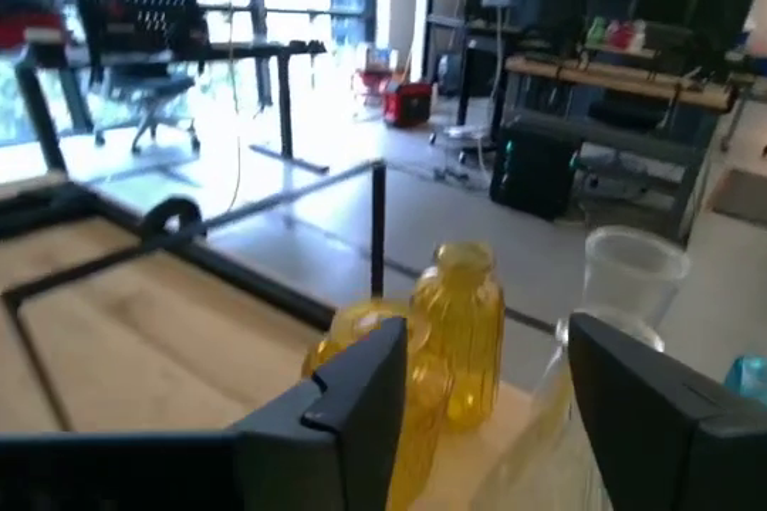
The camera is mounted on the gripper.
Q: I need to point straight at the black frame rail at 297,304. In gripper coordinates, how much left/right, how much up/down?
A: left by 6.0 in, down by 5.5 in
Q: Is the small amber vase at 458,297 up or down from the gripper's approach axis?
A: down
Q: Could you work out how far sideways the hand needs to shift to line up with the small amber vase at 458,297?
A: left by 0.2 in
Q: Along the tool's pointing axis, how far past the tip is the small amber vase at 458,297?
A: 5.1 in
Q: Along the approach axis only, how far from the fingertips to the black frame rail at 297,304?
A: 11.7 in
